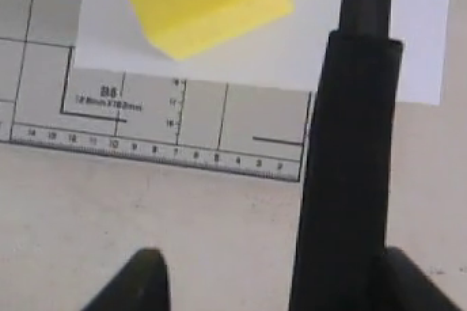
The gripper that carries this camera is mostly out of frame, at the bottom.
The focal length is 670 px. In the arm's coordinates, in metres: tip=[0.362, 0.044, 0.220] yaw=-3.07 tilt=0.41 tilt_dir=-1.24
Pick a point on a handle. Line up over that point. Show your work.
Handle: at (335, 227)
Going straight down, the gripper lands at: (273, 285)
Gap right in the image: about 0.012 m
Gap up in the image: about 0.011 m
Image right, in the arm's axes = (cos(yaw), sin(yaw)) = (cos(-3.07), sin(-3.07)) = (-0.997, -0.072)
Image up, in the arm's axes = (-sin(yaw), cos(yaw)) = (0.072, -0.997)
Move = gap right * image right + gap up * image up = 0.012 * (-0.997, -0.072) + 0.011 * (0.072, -0.997) = (-0.011, -0.012) m
Goal = tip + move = (0.362, 0.044) + (-0.011, -0.012) = (0.351, 0.032) m
Length of the move = sqrt((-0.011)^2 + (-0.012)^2) = 0.016 m
Lined up before moving (within 0.02 m)? 0.016 < 0.02, so yes
